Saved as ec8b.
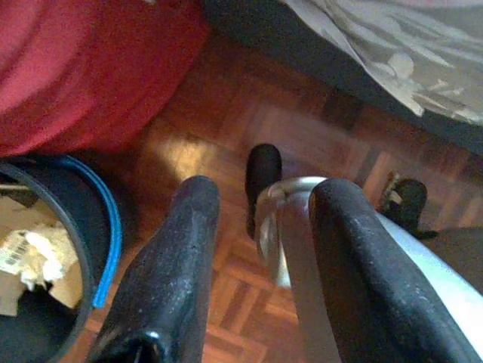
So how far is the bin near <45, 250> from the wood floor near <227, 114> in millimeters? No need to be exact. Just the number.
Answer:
381
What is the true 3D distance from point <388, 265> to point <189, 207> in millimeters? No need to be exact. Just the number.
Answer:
47
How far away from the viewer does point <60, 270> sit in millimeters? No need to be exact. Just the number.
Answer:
413
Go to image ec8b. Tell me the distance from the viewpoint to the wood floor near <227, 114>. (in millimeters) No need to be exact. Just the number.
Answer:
608
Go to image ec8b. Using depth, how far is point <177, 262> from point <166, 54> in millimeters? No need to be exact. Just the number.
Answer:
465
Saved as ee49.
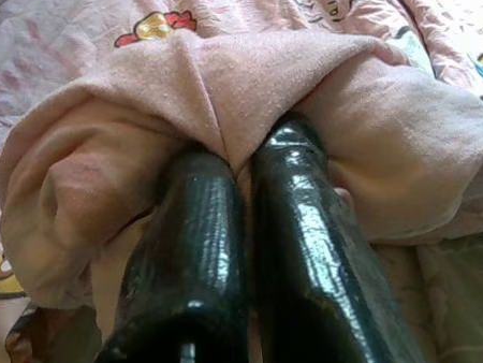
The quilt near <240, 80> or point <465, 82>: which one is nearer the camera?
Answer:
quilt near <240, 80>
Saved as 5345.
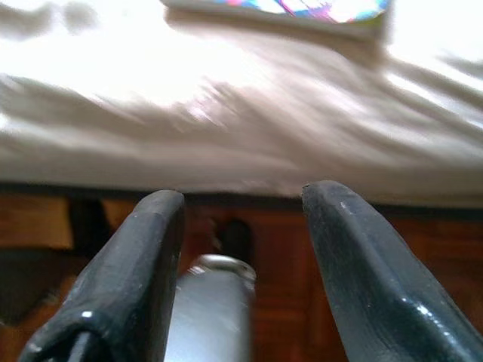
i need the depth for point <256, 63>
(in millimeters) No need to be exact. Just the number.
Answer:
204
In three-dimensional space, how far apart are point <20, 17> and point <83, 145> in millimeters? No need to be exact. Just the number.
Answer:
95
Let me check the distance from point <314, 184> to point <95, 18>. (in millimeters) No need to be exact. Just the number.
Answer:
196
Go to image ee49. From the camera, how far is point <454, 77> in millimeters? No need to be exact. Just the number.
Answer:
439
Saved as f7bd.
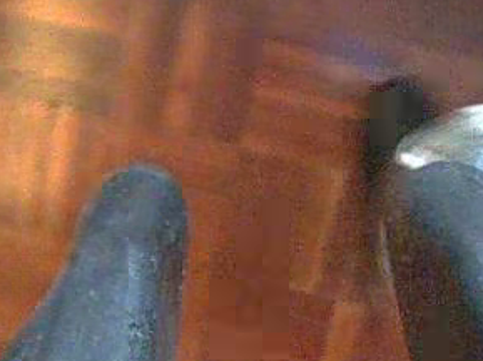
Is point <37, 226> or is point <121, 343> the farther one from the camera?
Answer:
point <37, 226>
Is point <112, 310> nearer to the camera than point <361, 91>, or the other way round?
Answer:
point <112, 310>
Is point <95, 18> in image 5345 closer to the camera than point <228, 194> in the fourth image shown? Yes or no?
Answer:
yes
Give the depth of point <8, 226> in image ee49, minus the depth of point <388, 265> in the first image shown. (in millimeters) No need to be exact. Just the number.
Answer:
60
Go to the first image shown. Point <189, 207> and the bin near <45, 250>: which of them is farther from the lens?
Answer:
bin near <45, 250>
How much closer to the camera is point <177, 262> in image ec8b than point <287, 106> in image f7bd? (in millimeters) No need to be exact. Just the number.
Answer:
568
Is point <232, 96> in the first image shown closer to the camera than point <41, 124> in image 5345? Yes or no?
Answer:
no
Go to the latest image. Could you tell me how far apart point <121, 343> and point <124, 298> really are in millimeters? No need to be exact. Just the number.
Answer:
6
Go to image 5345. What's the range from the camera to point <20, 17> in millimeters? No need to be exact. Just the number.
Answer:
206
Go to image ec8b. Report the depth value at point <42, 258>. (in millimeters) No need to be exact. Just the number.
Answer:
479
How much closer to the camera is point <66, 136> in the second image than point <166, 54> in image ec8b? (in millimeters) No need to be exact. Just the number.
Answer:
359
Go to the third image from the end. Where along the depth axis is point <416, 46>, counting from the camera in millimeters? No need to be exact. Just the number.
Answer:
435
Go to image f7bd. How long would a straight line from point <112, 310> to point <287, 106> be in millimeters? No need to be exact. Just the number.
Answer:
572
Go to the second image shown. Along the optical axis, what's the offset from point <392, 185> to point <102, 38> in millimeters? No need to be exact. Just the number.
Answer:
397
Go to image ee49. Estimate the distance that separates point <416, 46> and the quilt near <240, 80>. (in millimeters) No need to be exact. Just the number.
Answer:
402
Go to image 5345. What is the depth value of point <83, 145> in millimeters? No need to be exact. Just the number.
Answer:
250
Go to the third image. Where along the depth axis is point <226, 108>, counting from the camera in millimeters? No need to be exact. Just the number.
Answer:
221
